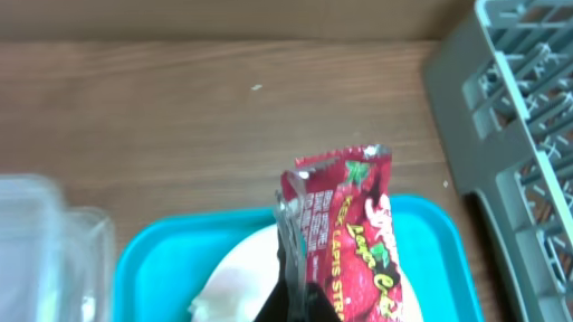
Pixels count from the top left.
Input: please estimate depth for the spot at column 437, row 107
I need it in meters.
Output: ~0.396 meters
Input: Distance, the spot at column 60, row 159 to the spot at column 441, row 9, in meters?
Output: ~0.419 meters
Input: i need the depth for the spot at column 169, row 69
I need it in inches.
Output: ~15.4 inches
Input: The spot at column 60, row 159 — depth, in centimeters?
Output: ~34.4 centimeters
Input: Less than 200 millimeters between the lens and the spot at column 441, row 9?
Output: nope
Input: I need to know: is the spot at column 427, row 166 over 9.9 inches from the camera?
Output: yep
